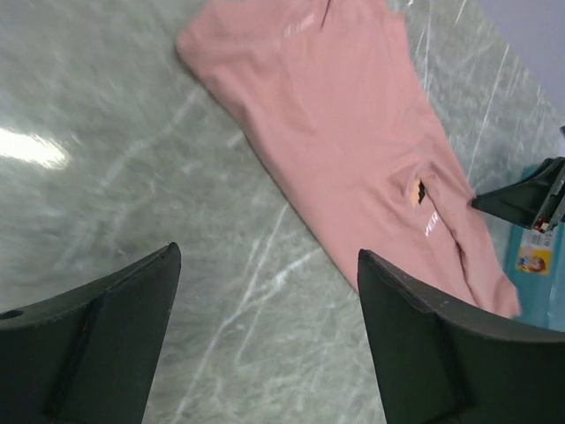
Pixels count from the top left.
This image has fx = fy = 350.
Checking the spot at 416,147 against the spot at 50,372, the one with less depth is the spot at 50,372.
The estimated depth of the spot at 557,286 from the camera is 54.1 cm.
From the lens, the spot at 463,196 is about 50.6 cm away.
